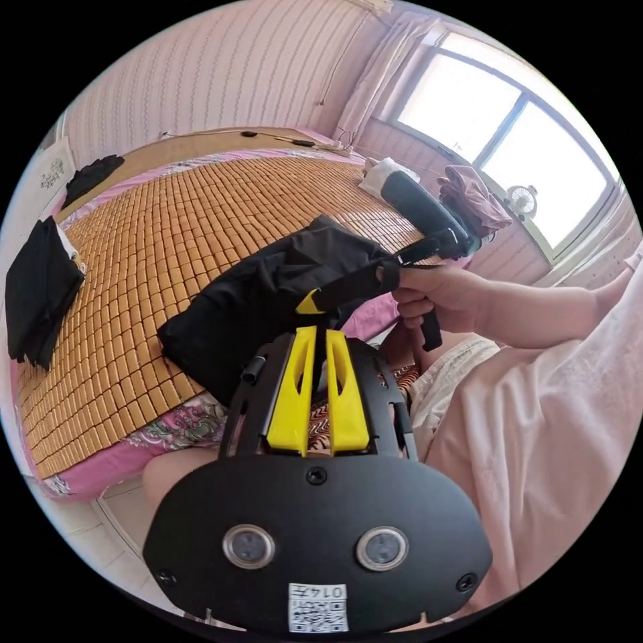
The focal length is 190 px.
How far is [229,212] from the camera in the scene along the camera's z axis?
1.328 ft

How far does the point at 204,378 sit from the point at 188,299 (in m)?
0.146

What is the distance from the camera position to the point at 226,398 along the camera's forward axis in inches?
9.44

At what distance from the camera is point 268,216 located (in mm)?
440

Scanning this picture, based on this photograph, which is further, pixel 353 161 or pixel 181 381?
pixel 353 161

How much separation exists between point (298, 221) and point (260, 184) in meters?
0.249

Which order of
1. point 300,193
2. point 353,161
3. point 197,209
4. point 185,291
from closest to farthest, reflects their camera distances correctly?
point 185,291 < point 197,209 < point 300,193 < point 353,161

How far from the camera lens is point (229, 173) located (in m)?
0.502

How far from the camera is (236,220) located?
0.399 meters

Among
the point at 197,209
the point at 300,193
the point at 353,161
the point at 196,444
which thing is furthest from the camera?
the point at 353,161

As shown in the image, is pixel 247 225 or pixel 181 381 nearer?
pixel 181 381

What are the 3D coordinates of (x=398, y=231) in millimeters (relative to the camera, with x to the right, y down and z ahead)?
(262, -342, 589)

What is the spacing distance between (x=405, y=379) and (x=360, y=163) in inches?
51.84

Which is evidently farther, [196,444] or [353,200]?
[353,200]

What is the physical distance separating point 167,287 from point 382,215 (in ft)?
2.291

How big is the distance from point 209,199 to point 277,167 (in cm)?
39.0

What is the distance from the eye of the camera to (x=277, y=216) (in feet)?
1.469

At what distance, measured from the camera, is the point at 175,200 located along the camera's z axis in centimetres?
37.5

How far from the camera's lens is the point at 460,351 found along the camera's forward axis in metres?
0.308

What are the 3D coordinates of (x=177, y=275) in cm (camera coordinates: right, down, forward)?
(-27.8, -9.9, 28.7)

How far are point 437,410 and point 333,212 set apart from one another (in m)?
0.575

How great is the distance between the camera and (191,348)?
23.6 centimetres

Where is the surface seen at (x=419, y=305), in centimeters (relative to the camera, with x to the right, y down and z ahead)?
(9.6, -2.3, 17.5)
